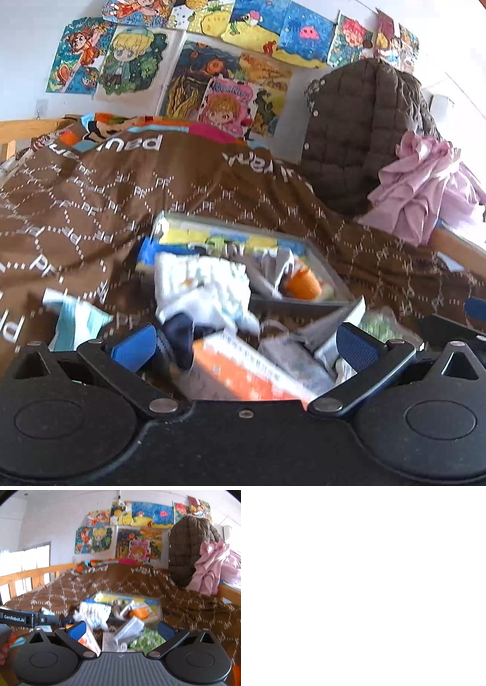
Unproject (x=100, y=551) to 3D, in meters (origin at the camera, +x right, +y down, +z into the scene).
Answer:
(-0.251, -0.522, 1.250)

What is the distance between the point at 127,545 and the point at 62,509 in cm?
121.5

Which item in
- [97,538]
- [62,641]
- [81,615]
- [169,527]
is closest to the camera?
[62,641]

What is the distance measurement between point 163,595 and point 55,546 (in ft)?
5.129

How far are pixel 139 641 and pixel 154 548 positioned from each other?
113.0cm

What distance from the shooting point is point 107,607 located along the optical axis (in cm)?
43.3

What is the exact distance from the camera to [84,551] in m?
1.280

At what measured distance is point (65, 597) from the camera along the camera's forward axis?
1.713ft

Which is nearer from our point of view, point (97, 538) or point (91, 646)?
point (91, 646)

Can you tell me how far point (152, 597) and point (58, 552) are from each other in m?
1.440

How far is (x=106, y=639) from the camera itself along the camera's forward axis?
310 mm

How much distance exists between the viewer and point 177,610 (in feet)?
1.526

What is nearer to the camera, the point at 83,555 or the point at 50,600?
the point at 50,600

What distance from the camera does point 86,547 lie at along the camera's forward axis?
1.264 metres

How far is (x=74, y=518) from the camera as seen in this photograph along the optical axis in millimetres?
1169

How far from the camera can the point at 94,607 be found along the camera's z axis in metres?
0.417

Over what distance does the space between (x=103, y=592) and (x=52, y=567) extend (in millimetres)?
473

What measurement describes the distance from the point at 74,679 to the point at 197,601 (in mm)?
531

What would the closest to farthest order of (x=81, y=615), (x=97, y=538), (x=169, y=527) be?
(x=81, y=615) < (x=169, y=527) < (x=97, y=538)

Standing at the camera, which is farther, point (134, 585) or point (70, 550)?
point (70, 550)

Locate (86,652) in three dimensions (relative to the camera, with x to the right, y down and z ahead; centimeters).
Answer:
(-2.1, 3.4, 5.7)

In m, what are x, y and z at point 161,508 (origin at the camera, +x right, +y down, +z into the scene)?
(0.472, -1.032, 0.987)

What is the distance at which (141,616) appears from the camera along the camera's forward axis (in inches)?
15.72
